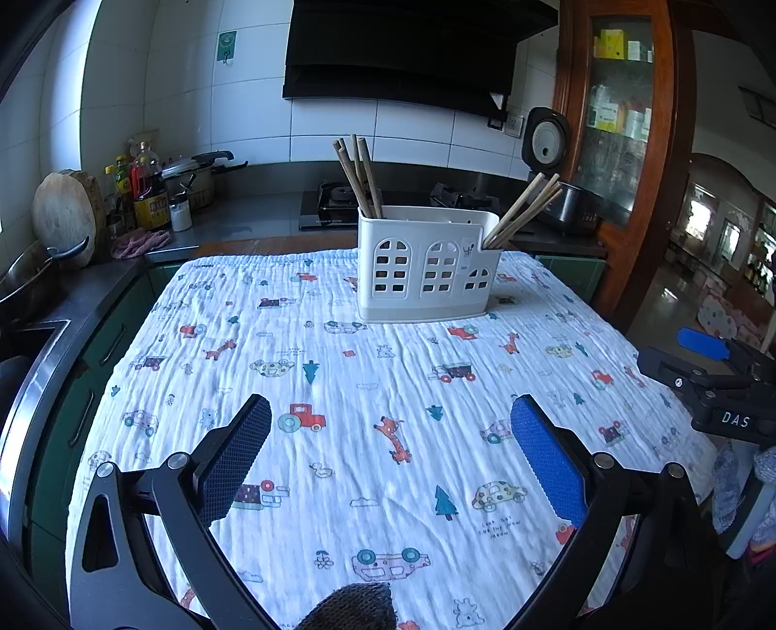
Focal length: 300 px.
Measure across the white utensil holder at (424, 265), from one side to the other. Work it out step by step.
Actual size ~ 15.8 cm
Opposite edges: (428, 321), (429, 207)
Apparent size = sqrt((429 - 428)**2 + (321 - 207)**2) = 114 px
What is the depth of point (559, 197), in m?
0.933
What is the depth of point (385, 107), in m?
0.973
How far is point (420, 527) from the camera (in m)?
0.189
